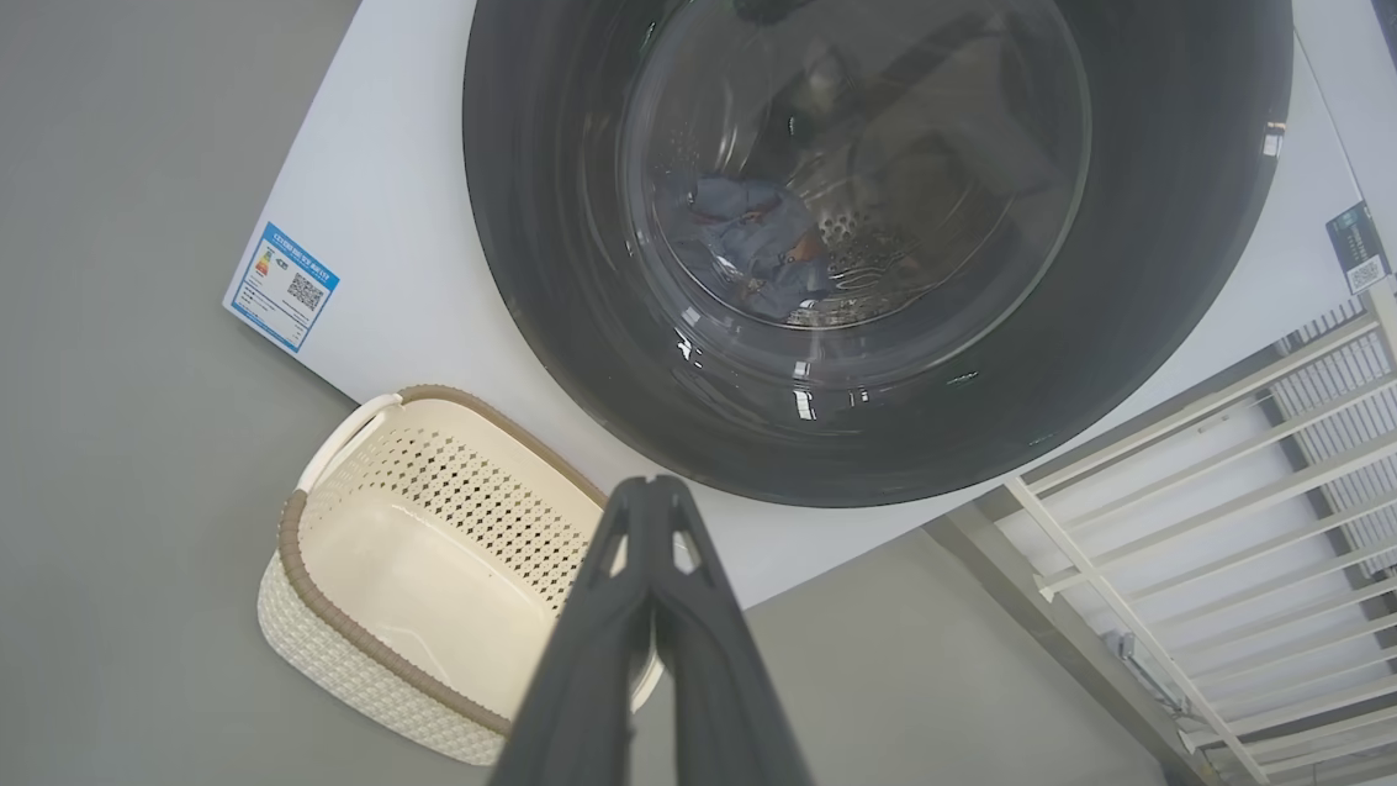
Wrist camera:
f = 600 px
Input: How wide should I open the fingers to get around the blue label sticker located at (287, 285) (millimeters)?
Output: Width-wise, the blue label sticker located at (287, 285) comes in at 68 millimeters.
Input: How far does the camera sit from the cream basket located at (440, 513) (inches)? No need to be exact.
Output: The cream basket located at (440, 513) is at a depth of 21 inches.
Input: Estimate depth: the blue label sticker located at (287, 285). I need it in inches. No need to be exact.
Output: In this image, the depth of the blue label sticker located at (287, 285) is roughly 19 inches.
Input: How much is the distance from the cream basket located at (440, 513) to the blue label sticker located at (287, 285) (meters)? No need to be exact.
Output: The straight-line distance between the cream basket located at (440, 513) and the blue label sticker located at (287, 285) is 0.23 meters.
